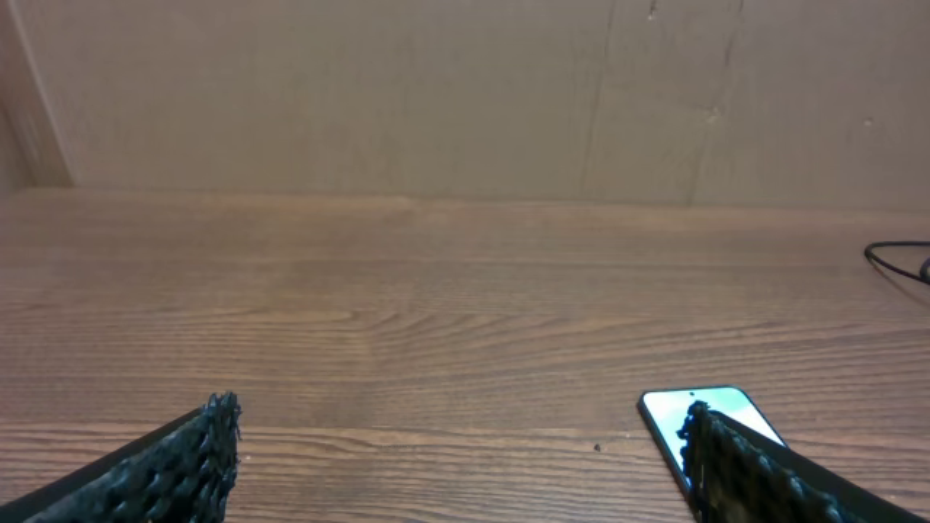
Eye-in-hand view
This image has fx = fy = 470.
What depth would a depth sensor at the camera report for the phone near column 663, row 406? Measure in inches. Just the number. 12.3
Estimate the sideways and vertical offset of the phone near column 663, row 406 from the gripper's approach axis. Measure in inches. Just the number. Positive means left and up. -5.2, -5.9
